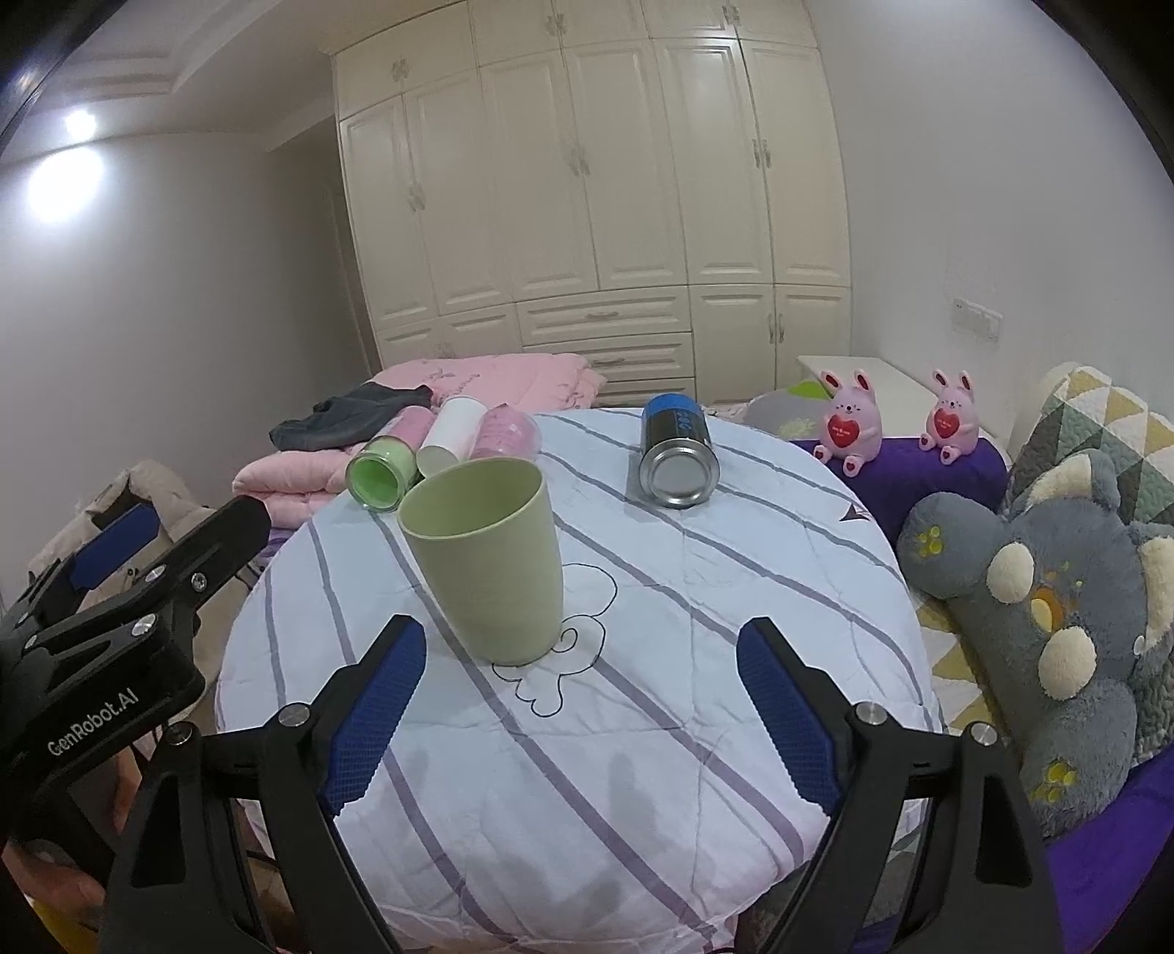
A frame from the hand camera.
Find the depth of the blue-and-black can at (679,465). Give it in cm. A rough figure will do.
35 centimetres
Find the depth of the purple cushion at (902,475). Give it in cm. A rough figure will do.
62 centimetres
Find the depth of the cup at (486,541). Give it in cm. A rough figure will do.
19 centimetres
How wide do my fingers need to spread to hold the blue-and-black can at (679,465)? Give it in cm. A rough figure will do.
5 centimetres
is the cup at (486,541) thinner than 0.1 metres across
Yes
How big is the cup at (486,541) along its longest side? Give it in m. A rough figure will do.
0.12 metres
